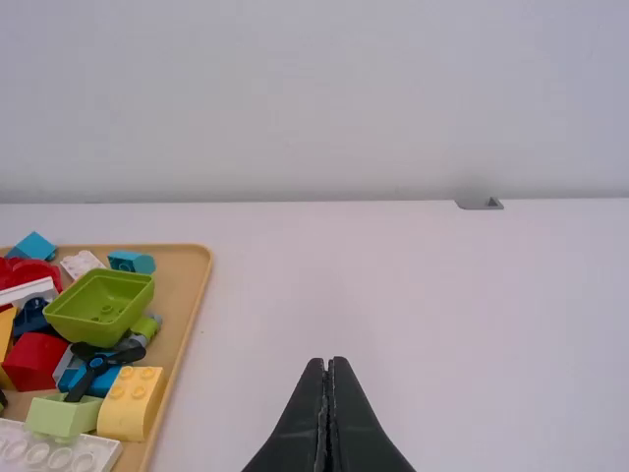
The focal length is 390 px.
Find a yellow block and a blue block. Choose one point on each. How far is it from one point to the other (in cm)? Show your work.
Yellow block: at (132, 404), depth ≈ 26.6 cm
Blue block: at (109, 382), depth ≈ 28.1 cm
Gap in the image plane ≈ 2.6 cm
Depth gap = 28.1 - 26.6 = 1.5 cm
Distance = √(gap in the image plane² + depth gap²) = √(2.6² + 1.5²) = 3.0 cm
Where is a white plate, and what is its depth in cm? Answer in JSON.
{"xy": [49, 454], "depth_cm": 24.0}
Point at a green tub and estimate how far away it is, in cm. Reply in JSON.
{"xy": [103, 307], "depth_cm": 33.6}
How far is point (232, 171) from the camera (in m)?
0.570
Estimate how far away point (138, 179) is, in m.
0.572
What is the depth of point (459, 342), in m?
0.342
